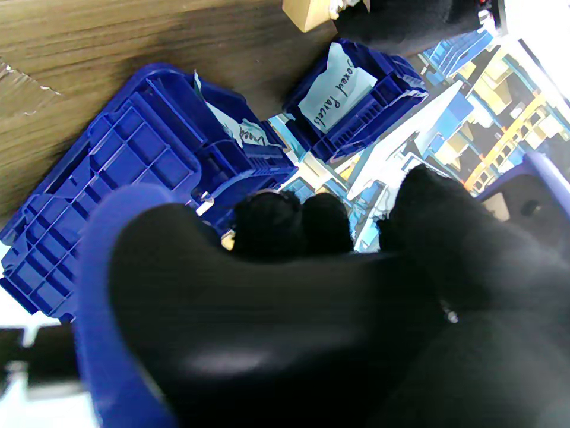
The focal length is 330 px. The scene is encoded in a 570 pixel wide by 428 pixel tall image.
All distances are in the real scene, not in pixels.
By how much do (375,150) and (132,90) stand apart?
649 millimetres

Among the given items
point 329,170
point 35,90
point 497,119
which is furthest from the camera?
point 497,119

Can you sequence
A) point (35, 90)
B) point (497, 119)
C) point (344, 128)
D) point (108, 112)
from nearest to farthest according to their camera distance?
1. point (35, 90)
2. point (108, 112)
3. point (344, 128)
4. point (497, 119)

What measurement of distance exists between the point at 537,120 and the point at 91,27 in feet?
4.085

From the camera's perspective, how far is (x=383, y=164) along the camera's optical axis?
821mm

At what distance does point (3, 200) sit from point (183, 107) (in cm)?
21.8

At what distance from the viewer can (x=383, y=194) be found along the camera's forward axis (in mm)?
773

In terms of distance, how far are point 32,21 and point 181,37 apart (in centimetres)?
12.4

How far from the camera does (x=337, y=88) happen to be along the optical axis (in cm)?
54.3

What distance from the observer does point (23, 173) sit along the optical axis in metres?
0.348

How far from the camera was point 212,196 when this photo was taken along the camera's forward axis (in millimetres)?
307

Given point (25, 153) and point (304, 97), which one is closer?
point (25, 153)

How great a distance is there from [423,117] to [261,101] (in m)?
0.601

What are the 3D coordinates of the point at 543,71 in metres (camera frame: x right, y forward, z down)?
(0.856, 0.981, -0.472)

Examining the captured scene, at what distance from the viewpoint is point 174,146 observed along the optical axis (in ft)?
0.936

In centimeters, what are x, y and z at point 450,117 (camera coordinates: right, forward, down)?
(51.7, 96.1, -30.1)

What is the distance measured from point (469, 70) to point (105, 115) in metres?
1.134

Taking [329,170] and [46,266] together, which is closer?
[46,266]

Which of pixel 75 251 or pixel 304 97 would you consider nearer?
pixel 75 251

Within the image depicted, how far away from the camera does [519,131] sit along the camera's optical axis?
0.983 metres

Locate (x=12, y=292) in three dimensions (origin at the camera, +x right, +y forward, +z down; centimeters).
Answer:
(-28.4, 36.7, 8.2)

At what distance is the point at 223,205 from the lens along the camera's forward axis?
0.490 metres

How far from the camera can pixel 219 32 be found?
35.5 centimetres
